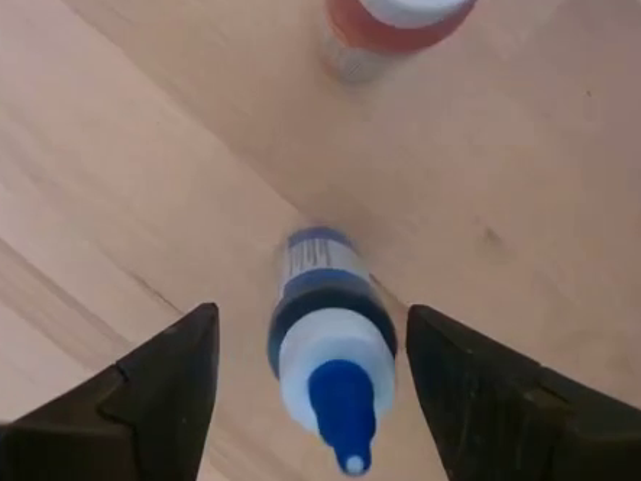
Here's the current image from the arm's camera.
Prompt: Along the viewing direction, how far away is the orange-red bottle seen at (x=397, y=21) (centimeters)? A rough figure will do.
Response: roughly 10 cm

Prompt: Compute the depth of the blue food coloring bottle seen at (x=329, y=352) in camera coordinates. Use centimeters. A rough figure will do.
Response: roughly 10 cm

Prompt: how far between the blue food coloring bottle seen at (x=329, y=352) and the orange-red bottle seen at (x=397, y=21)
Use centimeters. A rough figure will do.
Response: roughly 7 cm

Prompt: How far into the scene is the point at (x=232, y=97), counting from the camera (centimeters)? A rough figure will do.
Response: roughly 18 cm

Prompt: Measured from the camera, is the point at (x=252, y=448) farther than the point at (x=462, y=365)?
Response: yes

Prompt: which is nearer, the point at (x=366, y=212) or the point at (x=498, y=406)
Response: the point at (x=498, y=406)

